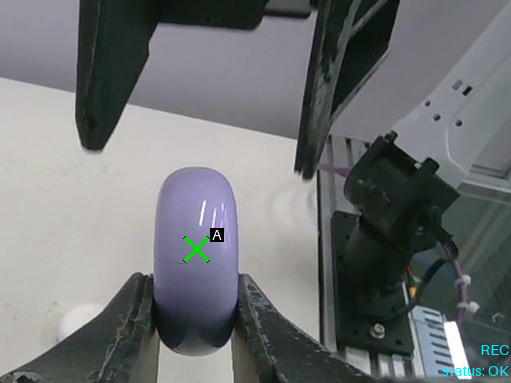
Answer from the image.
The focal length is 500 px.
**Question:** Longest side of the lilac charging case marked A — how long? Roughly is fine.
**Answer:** 5cm

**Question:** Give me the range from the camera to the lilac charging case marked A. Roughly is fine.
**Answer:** 11cm

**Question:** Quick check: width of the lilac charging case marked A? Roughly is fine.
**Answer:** 2cm

